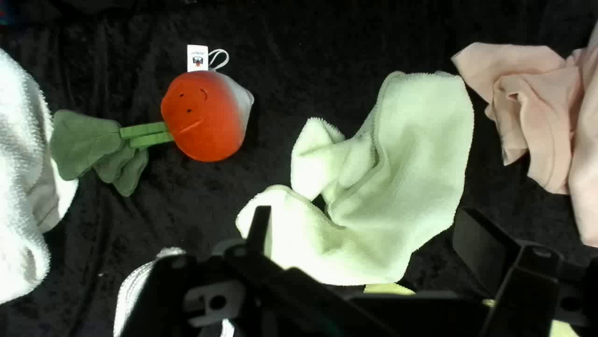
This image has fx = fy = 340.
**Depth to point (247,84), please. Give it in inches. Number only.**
13.4

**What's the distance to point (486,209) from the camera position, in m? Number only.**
0.334

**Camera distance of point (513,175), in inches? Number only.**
12.8

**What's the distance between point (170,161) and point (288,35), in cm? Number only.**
17.8

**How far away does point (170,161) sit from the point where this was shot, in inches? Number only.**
14.3

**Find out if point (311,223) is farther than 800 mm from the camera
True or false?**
false

